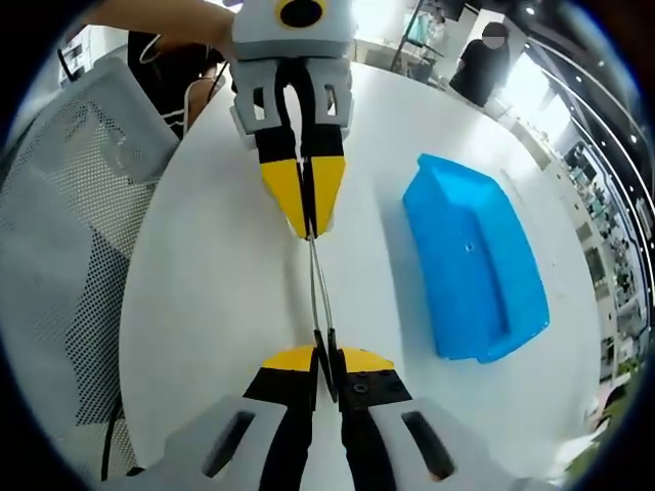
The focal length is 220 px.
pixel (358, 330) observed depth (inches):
5
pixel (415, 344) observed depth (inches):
5
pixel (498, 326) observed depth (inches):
6
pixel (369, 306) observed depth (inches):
6
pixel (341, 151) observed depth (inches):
5
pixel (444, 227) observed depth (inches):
6
